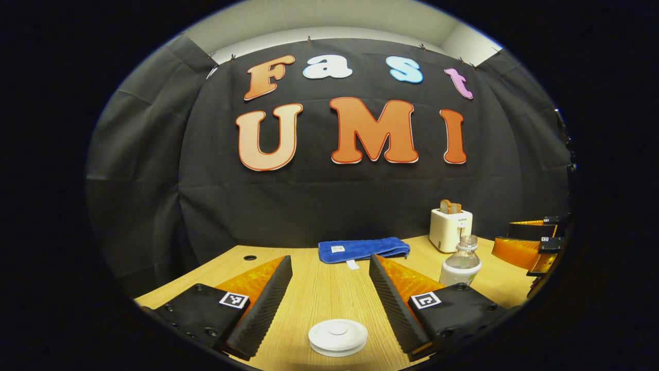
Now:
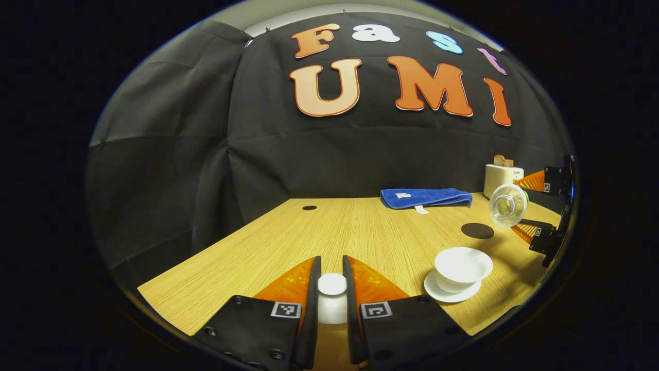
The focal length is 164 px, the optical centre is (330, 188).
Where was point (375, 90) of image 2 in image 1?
[312, 141]
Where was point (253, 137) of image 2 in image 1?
[201, 186]
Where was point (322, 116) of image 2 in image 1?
[261, 170]
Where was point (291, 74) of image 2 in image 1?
[237, 120]
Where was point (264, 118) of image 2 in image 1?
[211, 167]
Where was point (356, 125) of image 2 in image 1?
[292, 180]
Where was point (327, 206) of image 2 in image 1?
[266, 257]
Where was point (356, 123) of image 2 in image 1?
[292, 179]
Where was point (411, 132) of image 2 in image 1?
[346, 185]
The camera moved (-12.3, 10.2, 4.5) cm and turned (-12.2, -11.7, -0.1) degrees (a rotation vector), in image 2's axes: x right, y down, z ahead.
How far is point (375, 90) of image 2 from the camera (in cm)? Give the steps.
Match in image 1: (312, 141)
Lens distortion: too large to triangulate
Estimated depth ≈ 53.0 cm
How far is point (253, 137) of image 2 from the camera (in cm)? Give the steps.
Match in image 1: (201, 186)
Lens distortion: too large to triangulate
Estimated depth ≈ 62.8 cm
